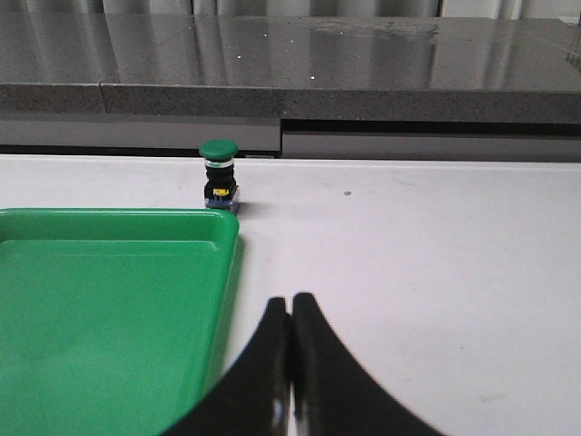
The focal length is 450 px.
Pixel <193, 153> appears at a camera distance of 612 mm.
Of the two, pixel <345, 160> and pixel <430, 397>, the farther is pixel <345, 160>.
The image puts pixel <237, 346> at a depth of 324 mm.
The camera sees pixel <383, 226> at a depth of 459 mm.
